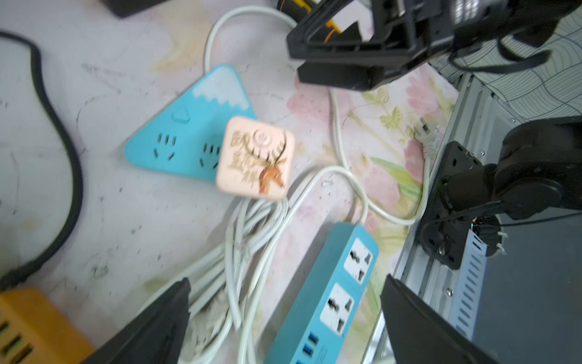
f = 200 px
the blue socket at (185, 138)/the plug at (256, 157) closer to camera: the plug
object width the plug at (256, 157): 5.4cm
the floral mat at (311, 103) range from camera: 30.7cm
